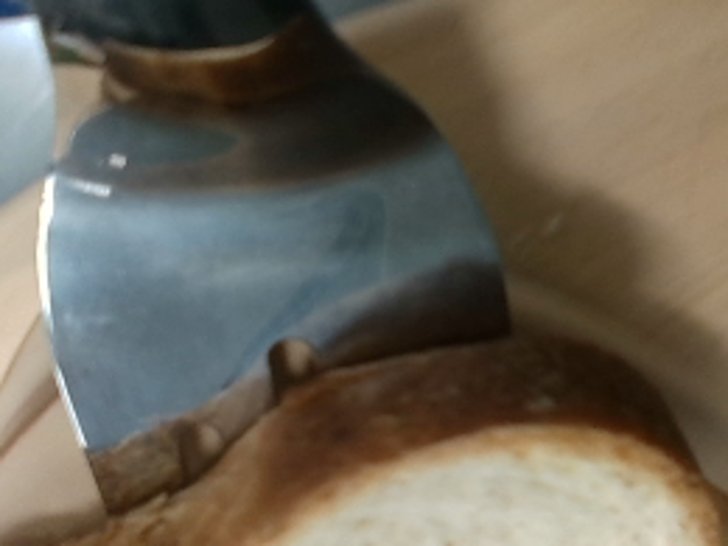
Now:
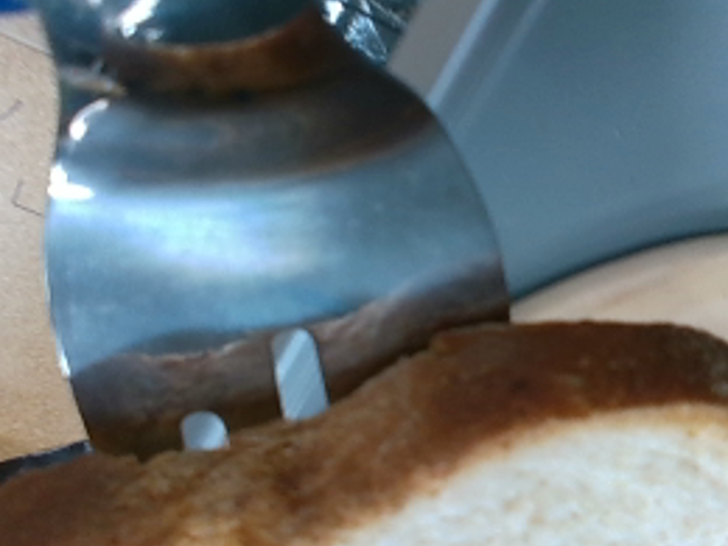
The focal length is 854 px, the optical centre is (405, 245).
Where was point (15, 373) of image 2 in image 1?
out of view
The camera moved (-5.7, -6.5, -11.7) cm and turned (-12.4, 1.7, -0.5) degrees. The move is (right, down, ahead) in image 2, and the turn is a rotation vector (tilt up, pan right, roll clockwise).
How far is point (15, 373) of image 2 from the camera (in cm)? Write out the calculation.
Same point in image 1: out of view, so can't triangulate
Estimated depth ≈ 62.7 cm
